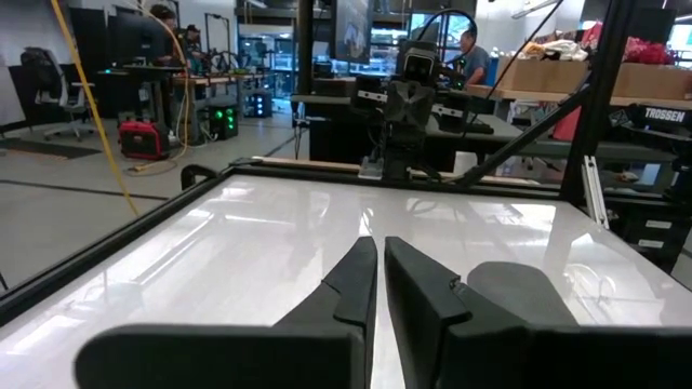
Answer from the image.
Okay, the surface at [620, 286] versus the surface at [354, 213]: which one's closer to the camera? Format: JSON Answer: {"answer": "surface at [620, 286]"}
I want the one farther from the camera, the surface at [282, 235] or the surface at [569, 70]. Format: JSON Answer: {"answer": "surface at [569, 70]"}
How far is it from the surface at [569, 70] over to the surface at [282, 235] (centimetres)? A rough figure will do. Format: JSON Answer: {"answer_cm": 188}
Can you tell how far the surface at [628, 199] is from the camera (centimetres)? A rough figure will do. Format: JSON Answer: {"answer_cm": 77}
